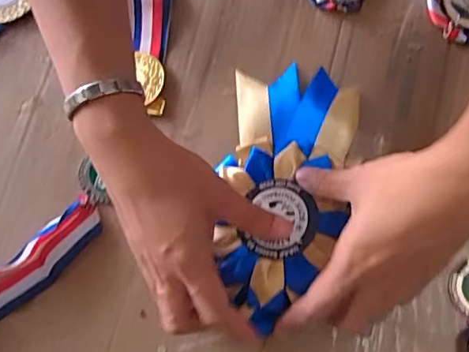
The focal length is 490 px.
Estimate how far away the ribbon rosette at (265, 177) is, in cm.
38.0
